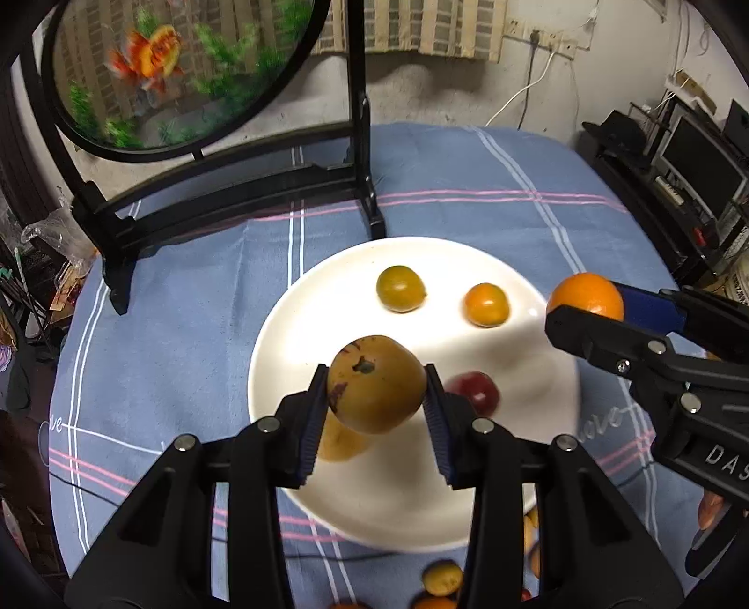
Looking at the image, the yellow-brown fruit located at 375,379 is positioned relative to the white plate located at 388,498 in this vertical direction: up.
From the black stand located at 154,231, the spot where the white plate located at 388,498 is lies, in the camera's frame, 28.8 cm to the right, 22.4 cm down and 11.4 cm back.
toward the white plate located at 388,498, the camera-relative depth direction for the yellow-brown fruit located at 375,379: farther
direction to move the black stand located at 154,231 to reach the yellow-brown fruit located at 375,379, left or right: right
